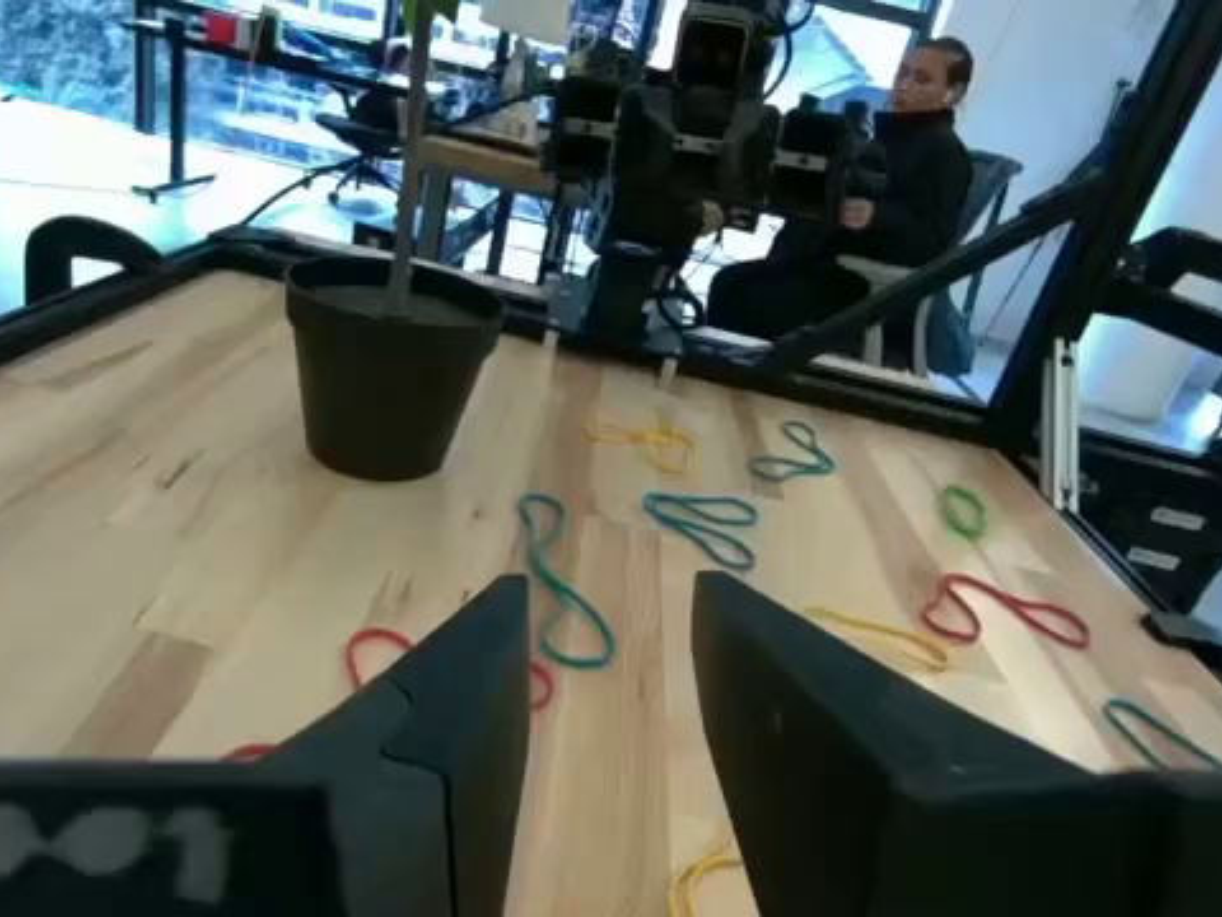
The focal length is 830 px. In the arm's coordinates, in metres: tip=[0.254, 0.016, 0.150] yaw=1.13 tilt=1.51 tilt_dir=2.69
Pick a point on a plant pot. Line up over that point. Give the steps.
Plant pot: pixel (390, 368)
Spot straight below the gripper: below the picture
Error right in the picture ~ -0.077 m
Error up in the picture ~ 0.310 m
Picture right, in the arm's axes = (cos(yaw), sin(yaw)) = (cos(1.13), sin(1.13)) = (0.427, 0.904)
Picture up, in the arm's axes = (-sin(yaw), cos(yaw)) = (-0.904, 0.427)
Move = error right * picture right + error up * picture up = -0.077 * (0.427, 0.904) + 0.310 * (-0.904, 0.427) = (-0.313, 0.063) m
New position = tip + move = (0.254, 0.016) + (-0.313, 0.063) = (-0.059, 0.079) m
Length of the move = sqrt((-0.313)**2 + 0.063**2) = 0.319 m
Already lined up (within 0.02 m)? 0.319 >= 0.02, so no
